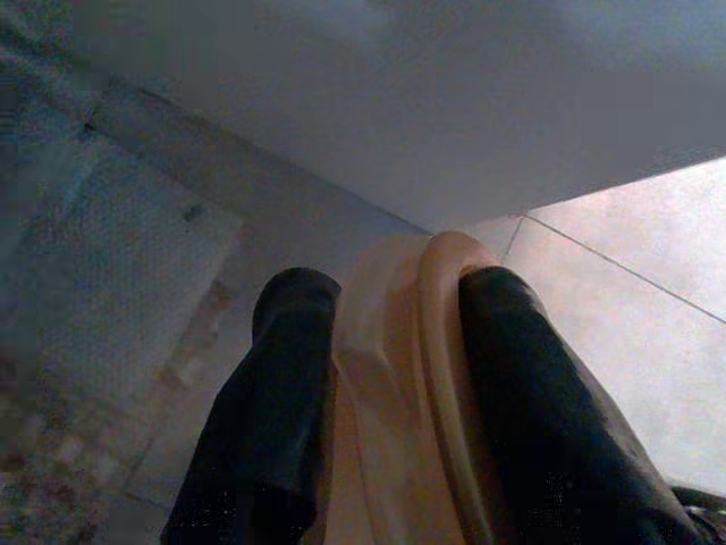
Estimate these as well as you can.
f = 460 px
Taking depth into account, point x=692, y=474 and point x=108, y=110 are 97.3 centimetres apart.
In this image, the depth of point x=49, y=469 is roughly 59.6 centimetres.
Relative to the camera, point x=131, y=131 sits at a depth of 60.7 centimetres.
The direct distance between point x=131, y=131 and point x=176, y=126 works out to 5.9 centimetres.
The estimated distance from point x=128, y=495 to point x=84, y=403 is 13.5 centimetres.
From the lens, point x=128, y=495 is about 60.7 centimetres away.
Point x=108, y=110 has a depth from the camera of 60.4 centimetres.
